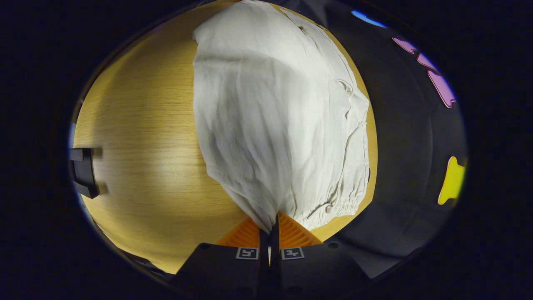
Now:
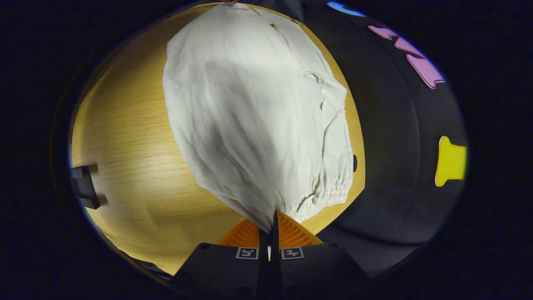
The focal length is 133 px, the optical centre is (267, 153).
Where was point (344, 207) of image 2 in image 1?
[351, 219]
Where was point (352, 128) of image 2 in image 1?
[369, 142]
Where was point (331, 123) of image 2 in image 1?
[353, 133]
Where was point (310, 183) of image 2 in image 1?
[327, 191]
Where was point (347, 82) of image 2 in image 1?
[369, 95]
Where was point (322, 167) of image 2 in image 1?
[341, 176]
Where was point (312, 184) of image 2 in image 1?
[329, 192]
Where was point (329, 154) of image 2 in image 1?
[348, 164]
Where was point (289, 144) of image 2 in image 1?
[315, 152]
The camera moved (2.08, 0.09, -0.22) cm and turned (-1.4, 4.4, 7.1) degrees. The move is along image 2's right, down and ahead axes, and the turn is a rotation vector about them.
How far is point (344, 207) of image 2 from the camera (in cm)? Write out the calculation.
Same point in image 1: (351, 219)
Lens distortion: too large to triangulate
Estimated depth ≈ 30.1 cm
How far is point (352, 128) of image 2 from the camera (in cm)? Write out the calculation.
Same point in image 1: (369, 142)
Lens distortion: too large to triangulate
Estimated depth ≈ 35.1 cm
